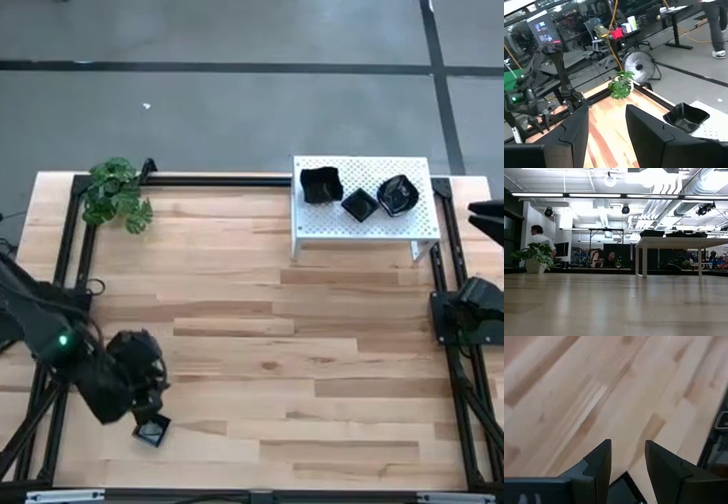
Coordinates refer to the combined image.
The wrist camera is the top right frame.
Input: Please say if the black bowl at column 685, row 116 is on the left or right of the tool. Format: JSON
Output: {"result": "right"}
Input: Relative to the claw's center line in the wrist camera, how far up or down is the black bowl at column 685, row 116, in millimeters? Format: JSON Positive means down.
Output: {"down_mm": 191}
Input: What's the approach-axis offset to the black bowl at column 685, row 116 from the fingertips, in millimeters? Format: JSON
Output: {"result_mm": 285}
